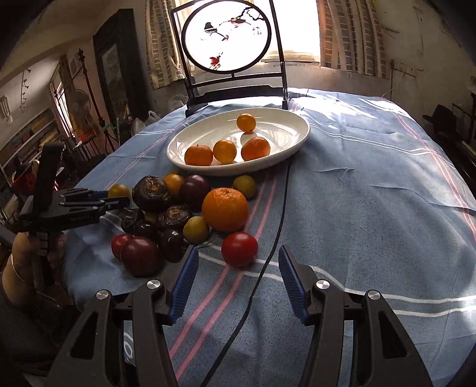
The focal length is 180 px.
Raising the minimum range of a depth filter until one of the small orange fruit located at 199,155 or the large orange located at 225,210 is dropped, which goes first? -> the large orange
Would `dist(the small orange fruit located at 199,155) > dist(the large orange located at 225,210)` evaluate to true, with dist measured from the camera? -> yes
